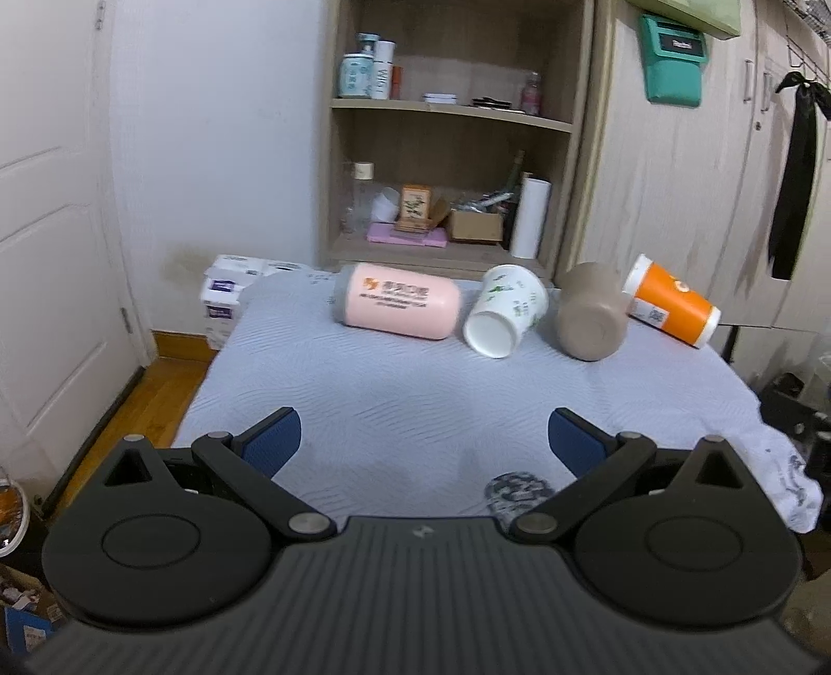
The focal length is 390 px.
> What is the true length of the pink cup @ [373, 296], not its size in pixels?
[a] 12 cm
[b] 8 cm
[a] 12 cm
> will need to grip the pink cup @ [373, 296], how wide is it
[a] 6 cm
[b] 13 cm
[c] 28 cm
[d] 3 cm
[a] 6 cm
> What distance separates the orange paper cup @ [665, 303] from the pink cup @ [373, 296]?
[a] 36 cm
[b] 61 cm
[a] 36 cm
